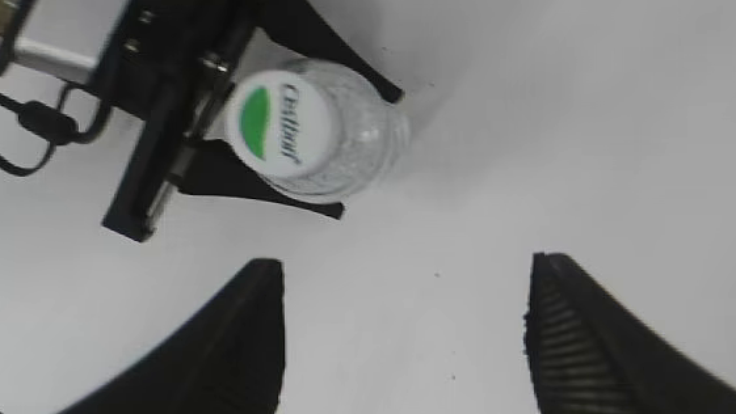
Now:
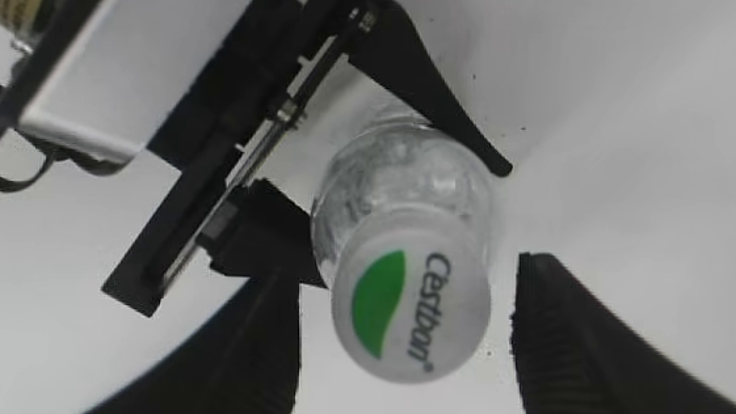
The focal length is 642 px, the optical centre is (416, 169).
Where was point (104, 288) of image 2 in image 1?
[103, 224]
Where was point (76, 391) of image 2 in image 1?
[100, 360]
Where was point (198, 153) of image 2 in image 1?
[154, 103]
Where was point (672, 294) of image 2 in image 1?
[576, 193]
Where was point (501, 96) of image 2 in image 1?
[406, 56]
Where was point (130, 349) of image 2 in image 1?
[140, 316]
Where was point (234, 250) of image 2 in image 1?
[191, 174]
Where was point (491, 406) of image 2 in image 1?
[445, 315]
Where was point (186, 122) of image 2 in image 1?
[140, 78]
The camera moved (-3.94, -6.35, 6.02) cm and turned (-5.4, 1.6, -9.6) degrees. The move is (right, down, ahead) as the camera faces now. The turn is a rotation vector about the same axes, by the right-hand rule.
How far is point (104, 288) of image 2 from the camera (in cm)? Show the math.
Match in image 1: (103, 224)
Lens distortion: small
Without the rotation = (103, 224) rotated by (5.4, -1.6, 9.6) degrees = (81, 109)
Shift in y = 109 − 288 = -179 px
Pixels from centre = 109 − 169 = -60 px
Depth = (focal length × move down − pixels from centre × move ahead) / shift = (642 × (-6.35) − (-60) × 6.02) / (-179) = (-4076.7 − (-361.2)) / (-179) = -3715.5 / (-179) = 20.8 cm
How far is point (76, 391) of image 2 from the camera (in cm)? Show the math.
Match in image 1: (100, 360)
Lens distortion: small
Without the rotation = (100, 360) rotated by (5.4, -1.6, 9.6) degrees = (61, 242)
Shift in y = 242 − 391 = -149 px
Pixels from centre = 242 − 169 = 73 px
Depth = (focal length × move down − pixels from centre × move ahead) / shift = (642 × (-6.35) − 73 × 6.02) / (-149) = (-4076.7 − 439.46) / (-149) = -4516.16 / (-149) = 30.3 cm
